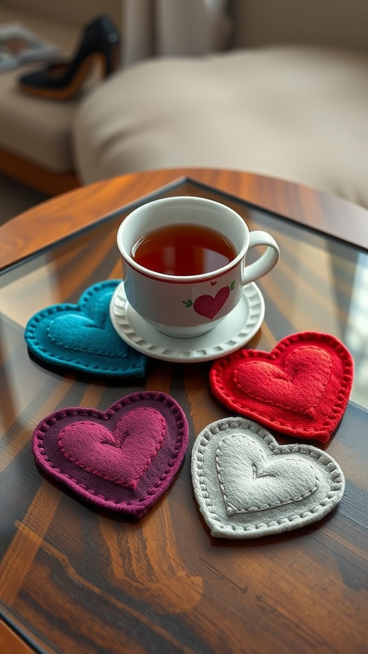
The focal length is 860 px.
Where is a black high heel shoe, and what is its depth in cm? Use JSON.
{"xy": [80, 66], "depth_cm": 151.7}
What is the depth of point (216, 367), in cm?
64.5
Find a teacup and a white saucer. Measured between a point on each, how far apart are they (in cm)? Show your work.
Teacup: at (193, 288), depth ≈ 61.9 cm
White saucer: at (193, 345), depth ≈ 66.0 cm
Difference in the image plane ≈ 4.1 cm
Depth difference = 66.0 - 61.9 = 4.1 cm
Total distance = sqrt(difference in the image plane^2 + depth difference^2) = sqrt(4.1^2 + 4.1^2) = 5.8 cm
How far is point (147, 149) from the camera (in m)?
1.113
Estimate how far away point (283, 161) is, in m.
1.055
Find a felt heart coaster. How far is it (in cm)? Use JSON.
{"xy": [114, 450], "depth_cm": 58.7}
